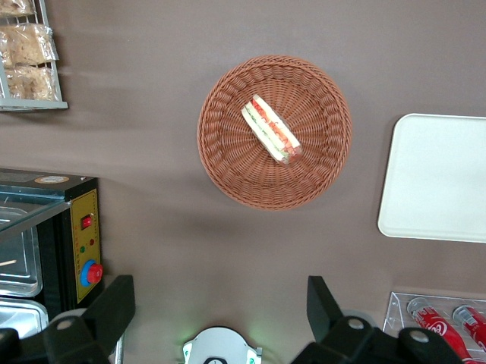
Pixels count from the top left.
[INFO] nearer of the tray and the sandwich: The sandwich
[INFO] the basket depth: 62.0 centimeters
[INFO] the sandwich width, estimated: 5.3 centimeters
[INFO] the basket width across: 29.1 centimeters
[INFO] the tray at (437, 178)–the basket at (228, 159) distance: 43.9 centimeters
